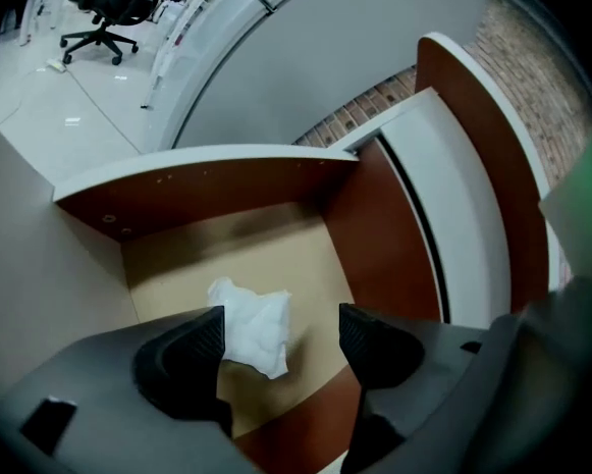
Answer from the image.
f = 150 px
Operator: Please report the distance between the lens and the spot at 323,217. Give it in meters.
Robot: About 0.266 m
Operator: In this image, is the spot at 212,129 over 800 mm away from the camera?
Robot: No
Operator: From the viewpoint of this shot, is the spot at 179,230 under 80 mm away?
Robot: No
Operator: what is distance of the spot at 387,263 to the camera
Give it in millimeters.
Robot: About 186 mm
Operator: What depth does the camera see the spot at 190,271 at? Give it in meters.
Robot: About 0.150 m
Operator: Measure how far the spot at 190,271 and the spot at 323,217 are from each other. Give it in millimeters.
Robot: About 216 mm
